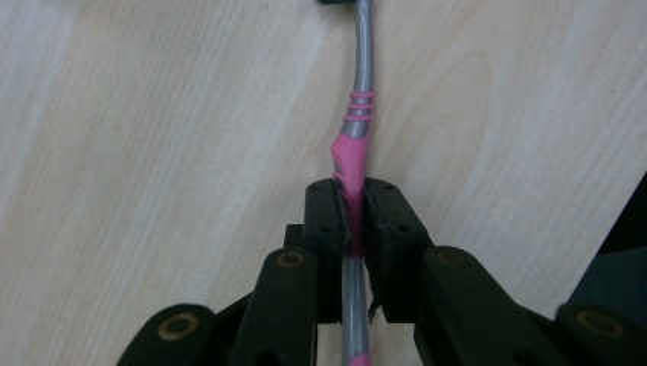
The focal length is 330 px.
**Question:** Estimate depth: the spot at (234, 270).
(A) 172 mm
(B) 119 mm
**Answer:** (B)

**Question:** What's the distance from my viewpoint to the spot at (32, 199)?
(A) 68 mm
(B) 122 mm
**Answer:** (B)

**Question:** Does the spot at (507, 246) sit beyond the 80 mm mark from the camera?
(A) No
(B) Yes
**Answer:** (B)

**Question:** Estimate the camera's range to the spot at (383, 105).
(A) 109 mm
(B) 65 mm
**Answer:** (A)

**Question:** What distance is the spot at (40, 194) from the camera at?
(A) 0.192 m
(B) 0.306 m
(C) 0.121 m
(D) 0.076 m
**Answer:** (C)

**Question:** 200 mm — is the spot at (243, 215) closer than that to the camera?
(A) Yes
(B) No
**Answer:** (A)

